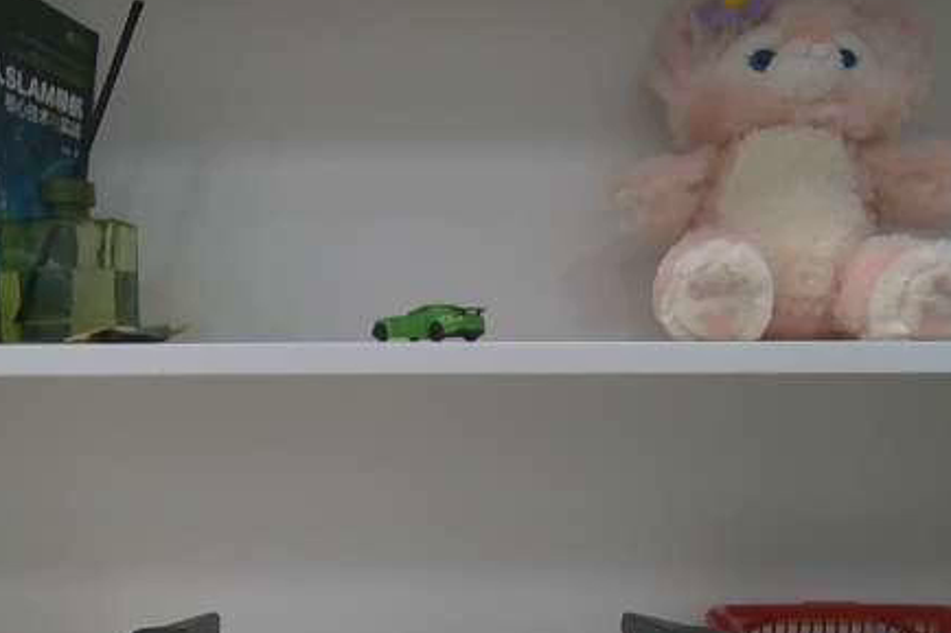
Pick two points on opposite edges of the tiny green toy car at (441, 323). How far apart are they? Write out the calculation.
Physical size ≈ 7.5 cm
Edges: (375, 323), (483, 323)
Size in the image = 483 − 375 = 108 px
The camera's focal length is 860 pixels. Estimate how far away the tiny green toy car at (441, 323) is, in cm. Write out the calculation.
Distance = focal length × physical size ÷ size in the image = 860 × 7.5 ÷ 108 = 59.7 cm
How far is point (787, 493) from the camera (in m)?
0.742
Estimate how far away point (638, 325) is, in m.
0.725
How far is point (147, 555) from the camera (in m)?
0.766
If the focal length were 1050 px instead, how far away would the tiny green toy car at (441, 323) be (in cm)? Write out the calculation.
Distance = focal length × physical size ÷ size in the image = 1050 × 7.5 ÷ 108 = 72.9 cm
